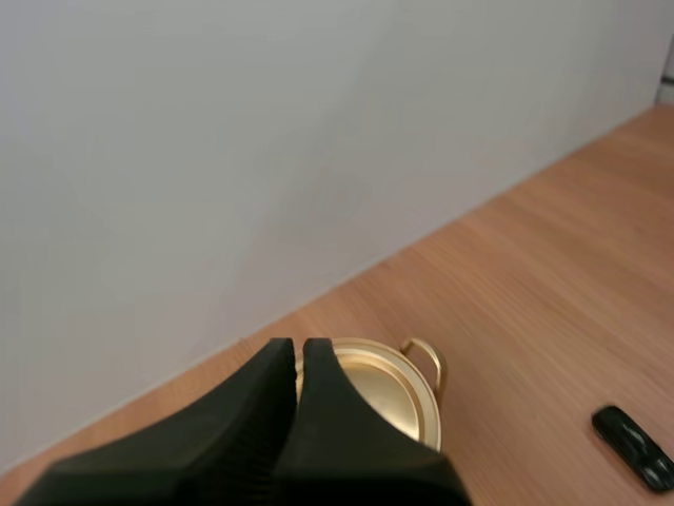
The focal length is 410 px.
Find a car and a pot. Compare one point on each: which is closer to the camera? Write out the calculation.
Car: pixel (635, 447), depth ≈ 32.2 cm
Pot: pixel (390, 387), depth ≈ 35.7 cm
Depths: 32.2 < 35.7
Closer to the camera: car
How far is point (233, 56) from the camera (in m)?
0.346
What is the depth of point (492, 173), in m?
0.577
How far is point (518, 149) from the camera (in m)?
0.575
